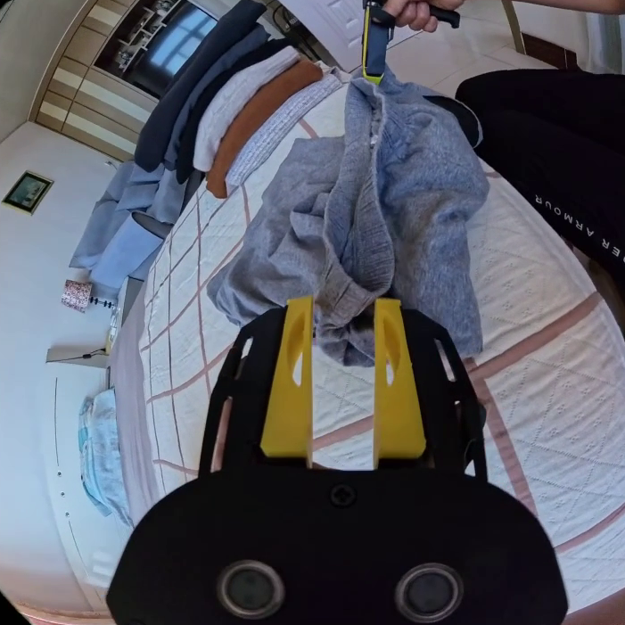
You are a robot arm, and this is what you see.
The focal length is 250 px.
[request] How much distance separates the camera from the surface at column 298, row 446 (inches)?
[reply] 2.6
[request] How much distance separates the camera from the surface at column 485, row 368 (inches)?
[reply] 7.2
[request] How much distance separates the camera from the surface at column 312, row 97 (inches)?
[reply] 16.5
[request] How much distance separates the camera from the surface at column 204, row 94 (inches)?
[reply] 13.9
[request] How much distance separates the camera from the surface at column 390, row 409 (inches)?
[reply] 2.8
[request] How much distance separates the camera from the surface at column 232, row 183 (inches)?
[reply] 21.9
